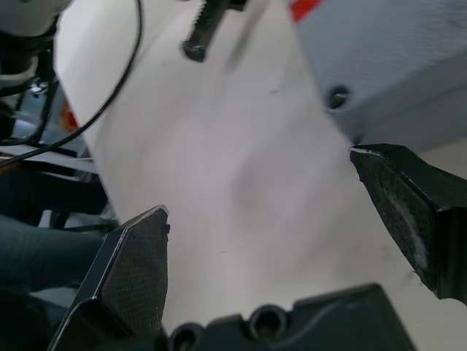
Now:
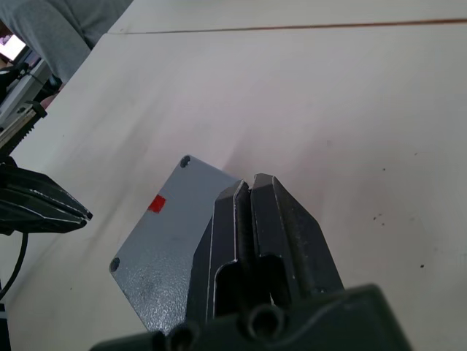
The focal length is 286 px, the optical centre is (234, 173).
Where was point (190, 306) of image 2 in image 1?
on the gripper
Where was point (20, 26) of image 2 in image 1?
out of view
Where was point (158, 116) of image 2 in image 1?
out of view
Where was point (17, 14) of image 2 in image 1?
out of view
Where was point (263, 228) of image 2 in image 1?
on the gripper
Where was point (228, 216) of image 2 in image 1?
on the gripper
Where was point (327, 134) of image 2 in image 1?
out of view
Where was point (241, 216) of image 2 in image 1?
on the gripper
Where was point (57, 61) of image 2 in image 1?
out of view
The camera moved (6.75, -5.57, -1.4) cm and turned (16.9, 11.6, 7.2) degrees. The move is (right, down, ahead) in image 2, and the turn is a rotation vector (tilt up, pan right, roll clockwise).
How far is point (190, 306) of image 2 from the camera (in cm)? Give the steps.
Match in image 1: it moves with the camera, so can't triangulate
Depth by eye ~ 6.0 cm
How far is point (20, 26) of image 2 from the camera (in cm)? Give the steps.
Match in image 1: out of view, so can't triangulate
Depth by eye ~ 75.4 cm
